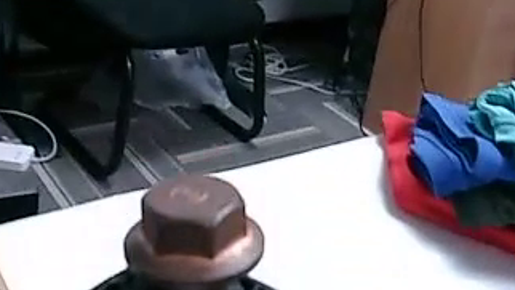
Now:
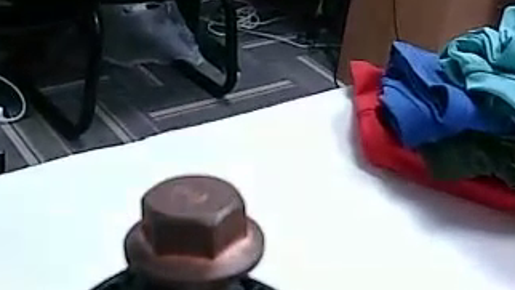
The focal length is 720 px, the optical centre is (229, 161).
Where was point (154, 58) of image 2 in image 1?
[182, 102]
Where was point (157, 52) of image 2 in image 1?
[186, 96]
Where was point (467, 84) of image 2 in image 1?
[496, 136]
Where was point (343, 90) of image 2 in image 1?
[373, 139]
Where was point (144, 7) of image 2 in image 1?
[174, 52]
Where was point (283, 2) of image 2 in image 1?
[311, 49]
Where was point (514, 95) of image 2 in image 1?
out of view
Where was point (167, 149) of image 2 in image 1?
hidden
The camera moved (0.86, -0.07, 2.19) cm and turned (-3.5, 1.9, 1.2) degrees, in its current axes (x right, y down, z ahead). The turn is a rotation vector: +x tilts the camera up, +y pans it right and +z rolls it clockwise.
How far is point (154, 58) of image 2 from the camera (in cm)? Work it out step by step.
Same point in image 1: (182, 102)
Lens distortion: small
Without the rotation = (182, 102) rotated by (3.5, -1.9, -1.2) degrees = (156, 58)
Disparity in x = 156 - 154 = 2 px, too small to triangulate
Depth ≈ 240.4 cm
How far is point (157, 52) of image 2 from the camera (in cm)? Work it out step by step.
Same point in image 1: (186, 96)
Lens distortion: small
Without the rotation = (186, 96) rotated by (3.5, -1.9, -1.2) degrees = (160, 52)
Disparity in x = 160 - 157 = 3 px, too small to triangulate
Depth ≈ 245.4 cm
